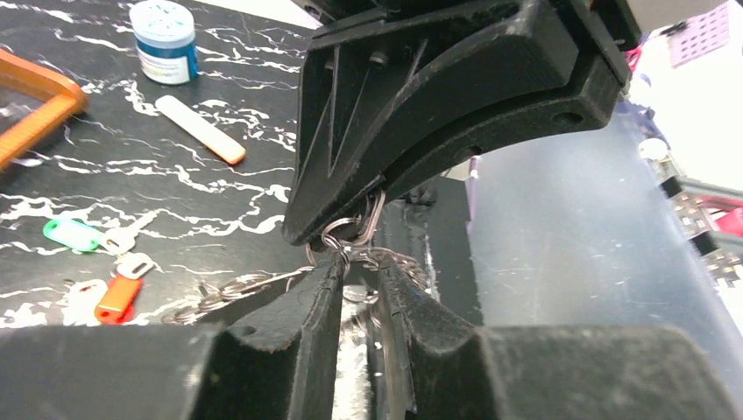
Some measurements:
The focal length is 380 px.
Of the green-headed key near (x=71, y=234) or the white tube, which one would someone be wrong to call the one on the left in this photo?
the white tube
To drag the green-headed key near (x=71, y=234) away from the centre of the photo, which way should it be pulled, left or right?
left
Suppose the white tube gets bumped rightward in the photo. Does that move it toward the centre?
yes
